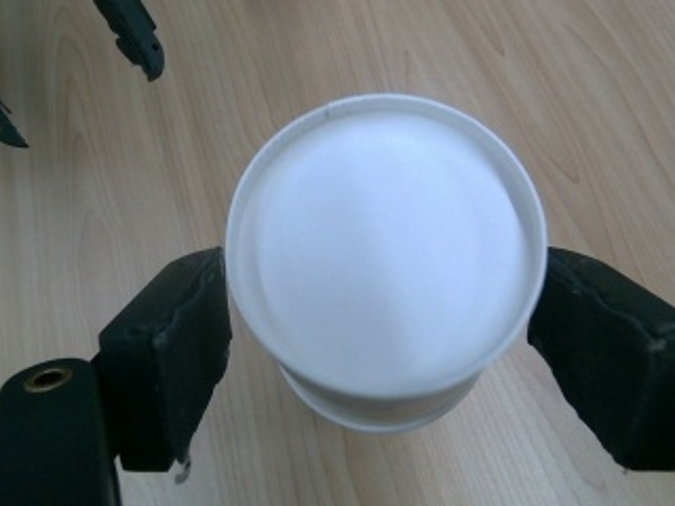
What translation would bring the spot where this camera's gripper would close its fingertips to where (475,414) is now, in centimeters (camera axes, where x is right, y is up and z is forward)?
(6.0, -7.3, 11.8)

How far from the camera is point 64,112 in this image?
0.312 m

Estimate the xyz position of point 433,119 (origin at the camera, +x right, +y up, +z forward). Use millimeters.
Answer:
(18, 25, 84)

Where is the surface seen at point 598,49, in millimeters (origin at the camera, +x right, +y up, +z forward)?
(168, 131, 291)

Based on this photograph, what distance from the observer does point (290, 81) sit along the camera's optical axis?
0.304 metres

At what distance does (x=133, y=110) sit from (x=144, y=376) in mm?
287

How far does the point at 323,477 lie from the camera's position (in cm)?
22.7

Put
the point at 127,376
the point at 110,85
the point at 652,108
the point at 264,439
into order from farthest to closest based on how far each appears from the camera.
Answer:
the point at 110,85 → the point at 652,108 → the point at 264,439 → the point at 127,376

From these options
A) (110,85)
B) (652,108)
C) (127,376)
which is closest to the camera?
(127,376)

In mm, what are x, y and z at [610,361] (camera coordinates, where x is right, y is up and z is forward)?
(44, -18, 73)

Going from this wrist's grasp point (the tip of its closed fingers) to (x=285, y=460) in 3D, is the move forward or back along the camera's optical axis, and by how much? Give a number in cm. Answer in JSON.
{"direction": "forward", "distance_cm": 11.9}

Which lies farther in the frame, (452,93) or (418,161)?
(452,93)

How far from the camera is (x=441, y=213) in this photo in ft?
0.267

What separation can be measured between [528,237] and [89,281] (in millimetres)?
264

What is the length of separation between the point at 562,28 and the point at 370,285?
30.5cm

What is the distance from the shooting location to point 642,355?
0.066 metres

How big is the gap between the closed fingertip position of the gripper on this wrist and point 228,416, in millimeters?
164

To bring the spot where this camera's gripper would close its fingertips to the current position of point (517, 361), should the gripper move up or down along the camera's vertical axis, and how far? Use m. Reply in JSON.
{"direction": "down", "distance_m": 0.048}

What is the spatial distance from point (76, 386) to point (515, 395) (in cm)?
21.7

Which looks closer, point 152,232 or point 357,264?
point 357,264

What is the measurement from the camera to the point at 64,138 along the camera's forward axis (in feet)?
1.003

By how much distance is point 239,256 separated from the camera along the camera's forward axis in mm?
80

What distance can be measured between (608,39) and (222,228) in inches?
10.82

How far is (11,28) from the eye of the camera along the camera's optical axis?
0.341 m

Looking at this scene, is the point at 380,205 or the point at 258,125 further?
the point at 258,125

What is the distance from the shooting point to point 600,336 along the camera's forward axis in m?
0.075

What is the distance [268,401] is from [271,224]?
0.182 meters
